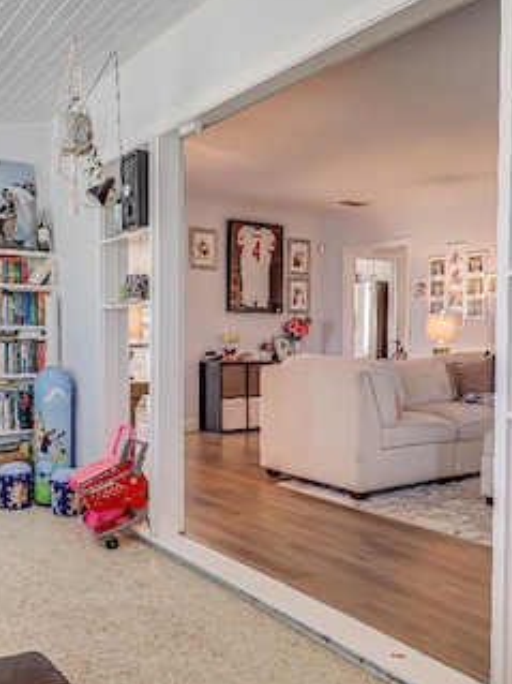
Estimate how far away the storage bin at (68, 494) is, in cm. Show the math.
Endpoints: (60, 468), (68, 516)
Physical size ≈ 29.8 cm
Apparent size = √((68 - 60)² + (516 - 468)²) = 49 px
Focal length ≈ 680 px
Distance = focal length · physical size / apparent size = 680 · 29.8 / 49 = 413.6 cm
